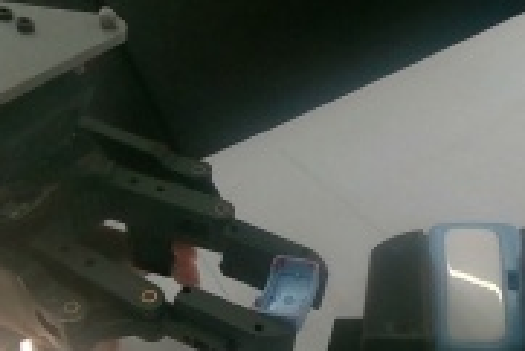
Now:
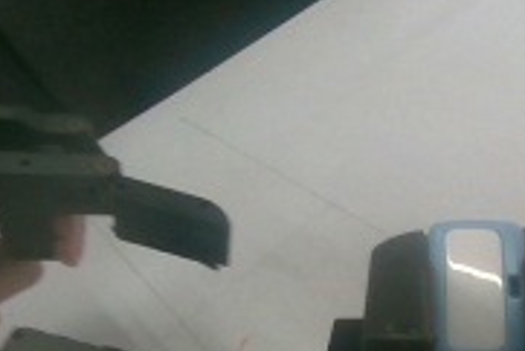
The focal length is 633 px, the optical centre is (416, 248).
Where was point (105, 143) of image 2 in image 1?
[209, 162]
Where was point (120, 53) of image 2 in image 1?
[221, 70]
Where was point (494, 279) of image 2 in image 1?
moved
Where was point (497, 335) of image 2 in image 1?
moved
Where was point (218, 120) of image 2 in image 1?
[317, 159]
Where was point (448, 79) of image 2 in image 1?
out of view
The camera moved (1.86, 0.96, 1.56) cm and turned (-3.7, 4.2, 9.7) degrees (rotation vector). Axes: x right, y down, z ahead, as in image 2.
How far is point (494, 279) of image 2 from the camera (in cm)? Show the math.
Same point in image 1: it moved, so can't triangulate
Depth ≈ 9.3 cm
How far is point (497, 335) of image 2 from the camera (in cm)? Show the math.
Same point in image 1: it moved, so can't triangulate
Depth ≈ 8.9 cm
